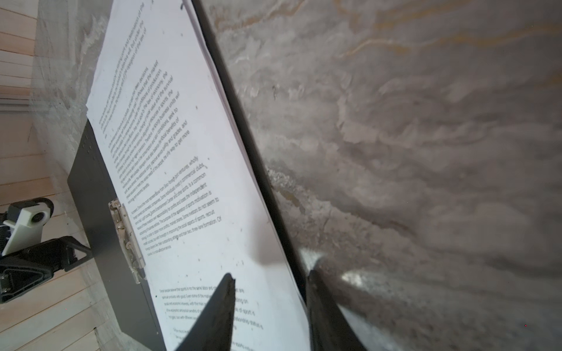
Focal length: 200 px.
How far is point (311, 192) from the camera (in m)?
0.088
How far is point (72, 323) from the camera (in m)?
0.655
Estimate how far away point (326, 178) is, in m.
0.082
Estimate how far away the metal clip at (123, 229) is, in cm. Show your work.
Real span ≈ 9.6 cm
Edge pixels: (113, 200), (141, 278)
Apparent span = √((141 − 113)² + (278 − 200)²) = 83 px
Depth = focal length × real span ÷ apparent span = 200 × 9.6 ÷ 83 = 23.1 cm
